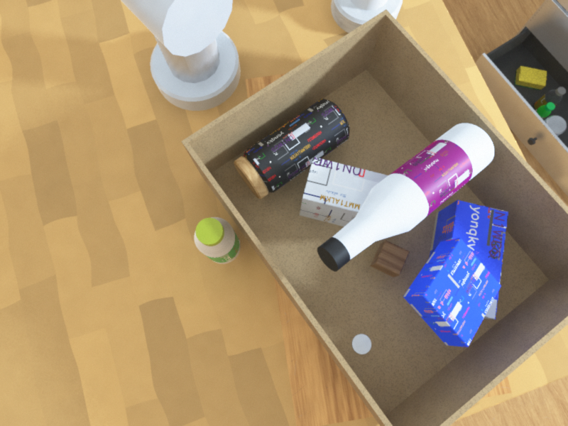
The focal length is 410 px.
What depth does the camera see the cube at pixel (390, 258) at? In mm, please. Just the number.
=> 513
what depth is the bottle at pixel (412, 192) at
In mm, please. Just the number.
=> 411
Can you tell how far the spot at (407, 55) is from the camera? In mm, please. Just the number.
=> 512
